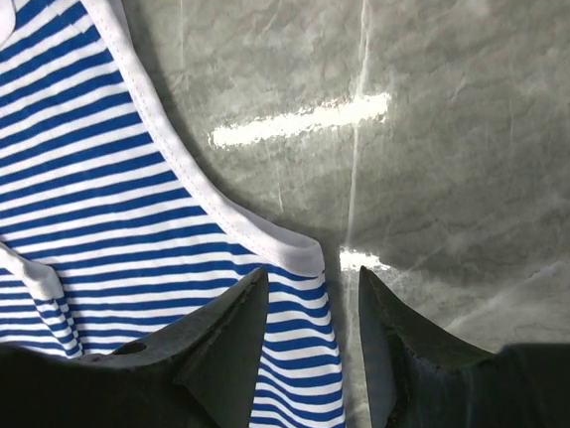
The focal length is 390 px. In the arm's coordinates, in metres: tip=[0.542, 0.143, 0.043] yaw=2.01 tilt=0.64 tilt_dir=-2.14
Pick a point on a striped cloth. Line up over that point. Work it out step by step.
Striped cloth: pixel (120, 237)
Spot straight below the gripper: (332, 256)
Gap right in the image ≈ -0.122 m
Gap up in the image ≈ -0.008 m (as if seen from straight overhead; perspective puts the point's pixel above the landing spot)
Image right, in the arm's axes = (cos(yaw), sin(yaw)) = (cos(2.01), sin(2.01)) = (-0.425, 0.905)
Image up, in the arm's axes = (-sin(yaw), cos(yaw)) = (-0.905, -0.425)
Move = gap right × image right + gap up × image up = -0.122 × (-0.425, 0.905) + (-0.008) × (-0.905, -0.425) = (0.059, -0.107) m
New position = tip + move = (0.542, 0.143) + (0.059, -0.107) = (0.601, 0.036) m
Distance to move = √(0.059² + (-0.107)²) = 0.122 m
Lined up to begin with (within 0.02 m)? 0.122 ≥ 0.02, so no
